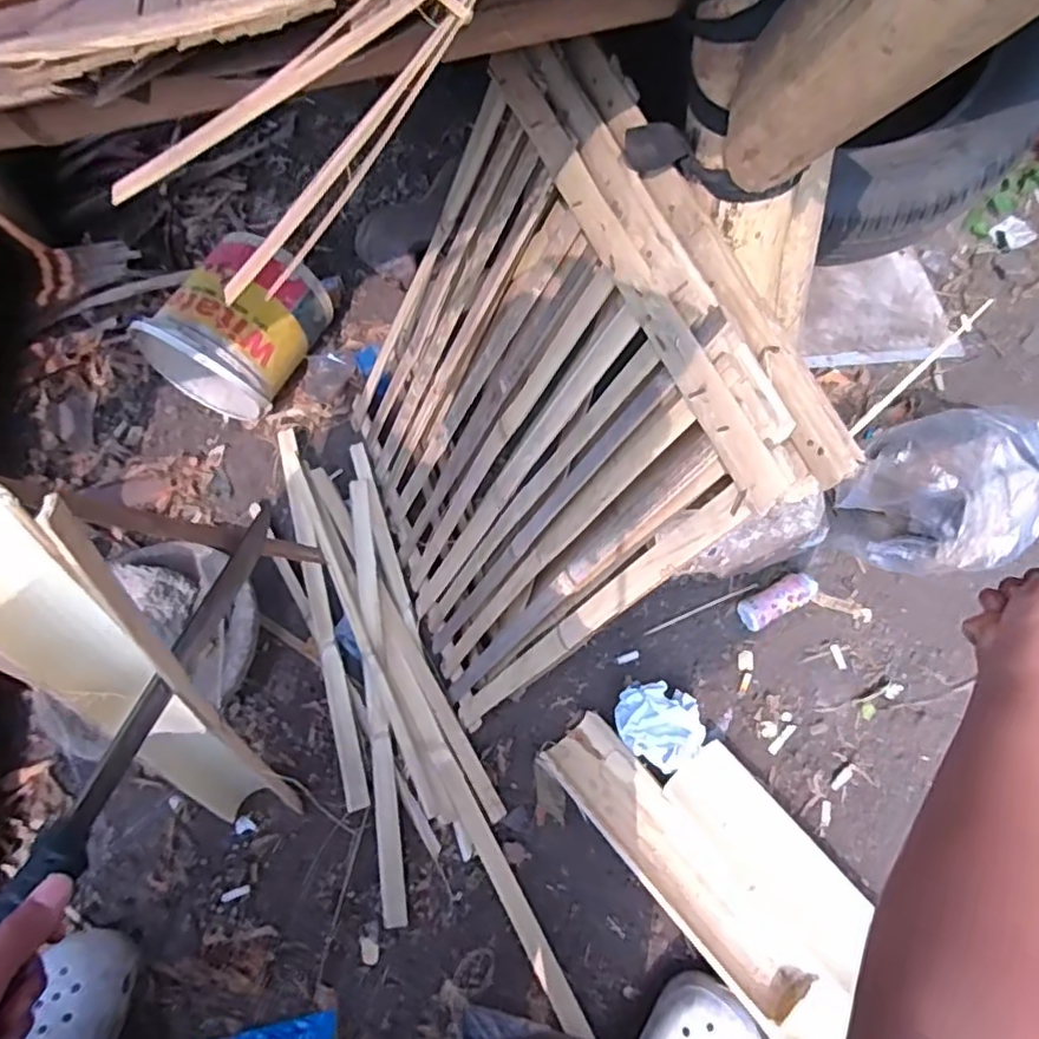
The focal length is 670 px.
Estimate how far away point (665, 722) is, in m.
0.66
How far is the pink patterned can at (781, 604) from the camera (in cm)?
76.9
